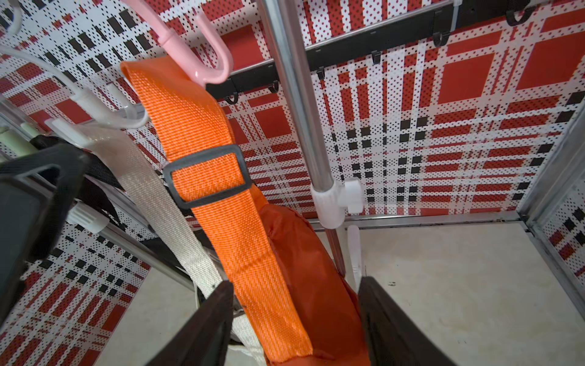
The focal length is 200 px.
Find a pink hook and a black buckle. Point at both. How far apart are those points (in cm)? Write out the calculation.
Pink hook: at (204, 75), depth ≈ 14.4 cm
Black buckle: at (206, 155), depth ≈ 13.0 cm
Gap across the image ≈ 5.4 cm
Depth gap = 14.4 − 13.0 = 1.4 cm
Distance = √(gap across the image² + depth gap²) = √(5.4² + 1.4²) = 5.6 cm
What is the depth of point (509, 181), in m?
0.477
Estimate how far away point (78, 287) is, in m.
0.614
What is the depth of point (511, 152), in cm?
43.1
